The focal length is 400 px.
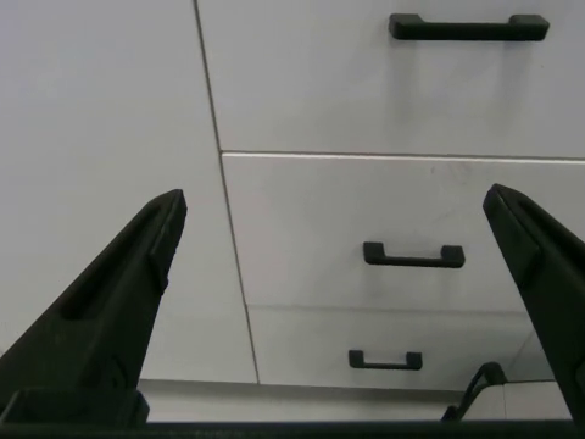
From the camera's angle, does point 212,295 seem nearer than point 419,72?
No

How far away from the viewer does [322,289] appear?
17.34 inches

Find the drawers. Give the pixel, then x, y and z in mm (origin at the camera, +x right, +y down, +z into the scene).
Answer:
[433, 220], at (133, 1, 370)

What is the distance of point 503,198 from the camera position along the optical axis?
11.7 centimetres

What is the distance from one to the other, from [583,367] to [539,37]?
0.245 meters

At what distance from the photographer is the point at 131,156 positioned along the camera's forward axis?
13.66 inches

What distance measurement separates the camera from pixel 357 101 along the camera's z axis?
0.303 m

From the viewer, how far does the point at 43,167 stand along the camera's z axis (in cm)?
36.0

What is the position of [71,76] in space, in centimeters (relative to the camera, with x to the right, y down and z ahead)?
(-16.6, -10.7, 30.5)

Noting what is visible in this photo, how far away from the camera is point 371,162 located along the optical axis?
0.335 metres

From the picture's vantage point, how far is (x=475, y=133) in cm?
31.3

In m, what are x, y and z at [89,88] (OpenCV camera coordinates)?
(-0.155, -0.100, 0.311)

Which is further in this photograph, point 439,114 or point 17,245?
point 17,245

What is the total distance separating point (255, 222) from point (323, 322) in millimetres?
170

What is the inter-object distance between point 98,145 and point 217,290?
0.645ft

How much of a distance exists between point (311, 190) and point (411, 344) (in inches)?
10.64

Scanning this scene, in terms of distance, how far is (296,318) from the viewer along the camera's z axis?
0.475 metres
